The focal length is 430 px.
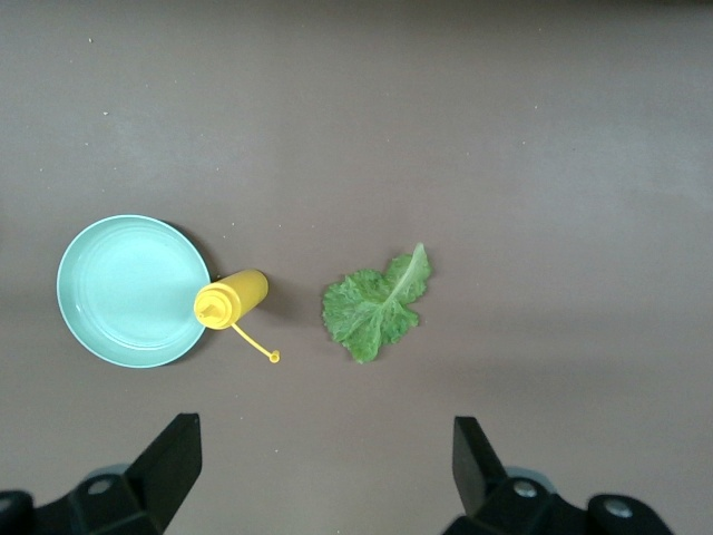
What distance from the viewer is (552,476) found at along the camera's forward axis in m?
0.604

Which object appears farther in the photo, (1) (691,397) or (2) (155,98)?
(1) (691,397)

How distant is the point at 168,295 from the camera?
56.6 cm

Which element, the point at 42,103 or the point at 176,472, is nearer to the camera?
the point at 176,472

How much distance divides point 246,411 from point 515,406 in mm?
370

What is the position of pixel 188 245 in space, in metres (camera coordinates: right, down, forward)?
(-0.215, -0.030, 0.542)

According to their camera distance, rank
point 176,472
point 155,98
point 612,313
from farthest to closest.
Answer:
point 612,313 > point 155,98 > point 176,472

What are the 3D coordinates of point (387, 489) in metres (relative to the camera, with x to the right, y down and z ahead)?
(0.039, 0.312, 0.608)

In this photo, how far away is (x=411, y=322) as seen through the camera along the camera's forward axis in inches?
22.41

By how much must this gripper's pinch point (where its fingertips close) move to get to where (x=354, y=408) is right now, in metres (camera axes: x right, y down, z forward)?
(0.004, 0.131, 0.429)

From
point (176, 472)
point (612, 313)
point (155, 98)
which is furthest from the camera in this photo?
point (612, 313)

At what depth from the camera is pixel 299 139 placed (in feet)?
1.789

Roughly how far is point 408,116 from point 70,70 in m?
0.427

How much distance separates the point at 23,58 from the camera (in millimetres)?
532

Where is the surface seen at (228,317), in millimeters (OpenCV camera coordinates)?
(-127, 46, 419)

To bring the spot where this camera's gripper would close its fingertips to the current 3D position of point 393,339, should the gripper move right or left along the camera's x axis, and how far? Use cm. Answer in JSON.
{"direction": "right", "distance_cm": 5.7}

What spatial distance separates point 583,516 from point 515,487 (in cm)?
1.6

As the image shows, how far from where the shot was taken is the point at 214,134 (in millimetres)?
544

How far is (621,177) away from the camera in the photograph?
55.1 cm

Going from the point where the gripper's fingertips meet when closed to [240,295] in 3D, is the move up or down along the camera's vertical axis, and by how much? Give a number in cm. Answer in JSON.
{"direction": "up", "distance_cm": 3.3}

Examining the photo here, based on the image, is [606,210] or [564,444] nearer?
[606,210]

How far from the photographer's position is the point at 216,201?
556 millimetres

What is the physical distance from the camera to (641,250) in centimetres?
56.3

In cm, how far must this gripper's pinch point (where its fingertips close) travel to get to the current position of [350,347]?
41.3

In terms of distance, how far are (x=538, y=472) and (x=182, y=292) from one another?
55.0 cm

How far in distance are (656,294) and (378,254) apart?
37.6 centimetres

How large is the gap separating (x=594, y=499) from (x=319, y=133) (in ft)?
1.672
